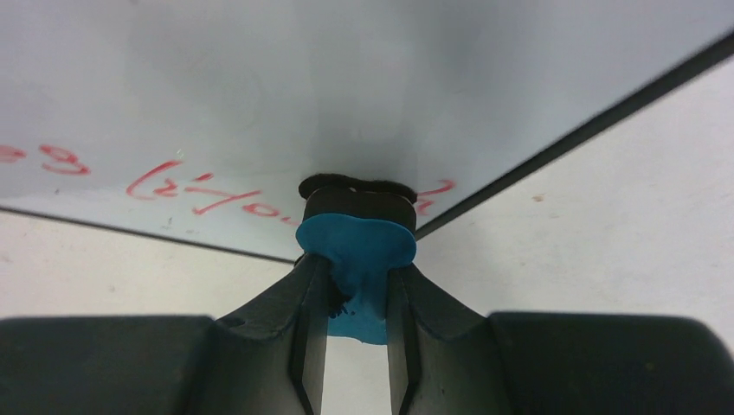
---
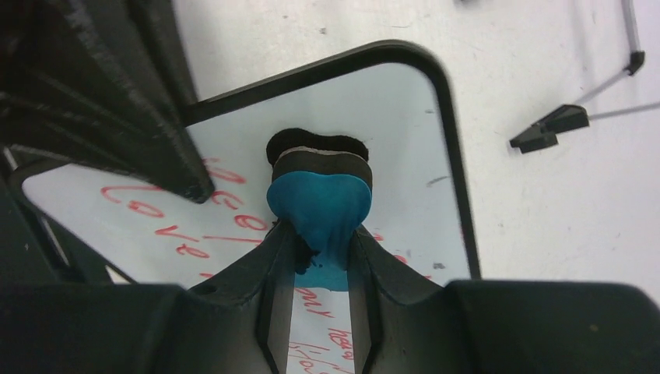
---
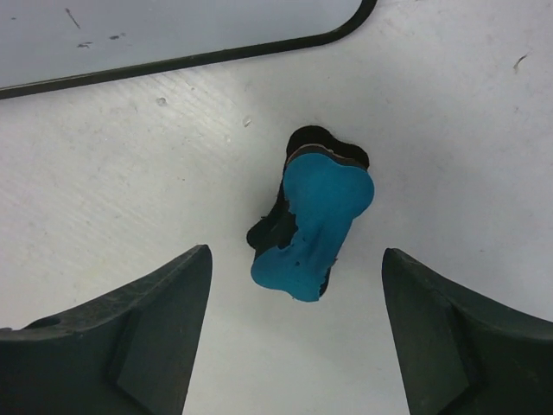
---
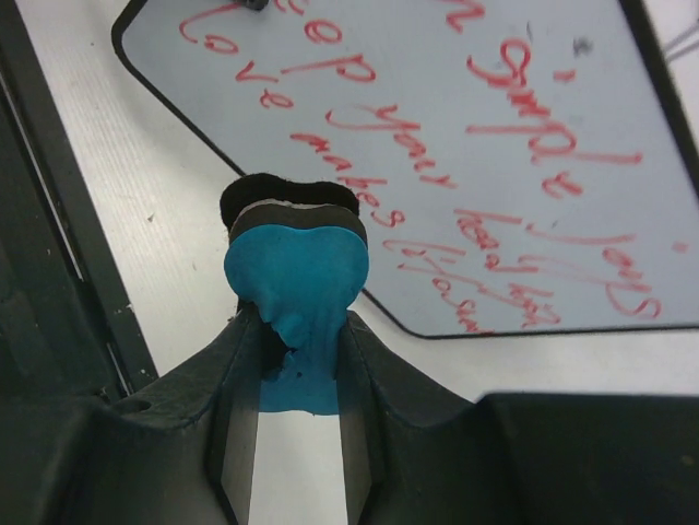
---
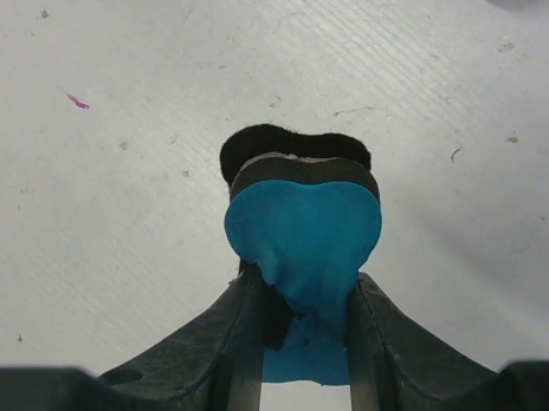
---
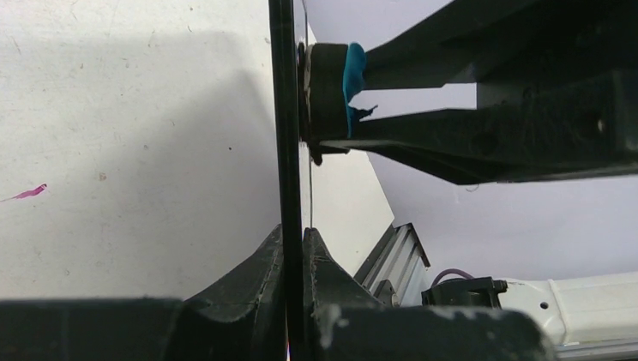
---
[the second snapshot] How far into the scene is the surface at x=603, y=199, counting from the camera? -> 0.386 metres.
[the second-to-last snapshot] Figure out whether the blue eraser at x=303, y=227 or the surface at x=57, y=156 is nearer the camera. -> The blue eraser at x=303, y=227.
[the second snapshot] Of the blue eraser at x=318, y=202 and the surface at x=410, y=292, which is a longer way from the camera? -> The blue eraser at x=318, y=202.
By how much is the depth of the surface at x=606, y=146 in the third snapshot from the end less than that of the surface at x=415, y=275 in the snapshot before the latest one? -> 0.074 metres.
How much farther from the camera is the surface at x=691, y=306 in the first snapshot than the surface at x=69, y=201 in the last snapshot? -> 0.040 metres.
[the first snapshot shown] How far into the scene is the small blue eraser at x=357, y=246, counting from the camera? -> 0.114 metres.
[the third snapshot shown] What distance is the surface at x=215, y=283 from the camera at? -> 0.206 metres.
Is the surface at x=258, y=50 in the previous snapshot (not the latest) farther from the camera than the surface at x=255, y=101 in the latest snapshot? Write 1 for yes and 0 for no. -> 0
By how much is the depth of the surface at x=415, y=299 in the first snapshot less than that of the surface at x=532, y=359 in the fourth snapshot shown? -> 0.333 metres.
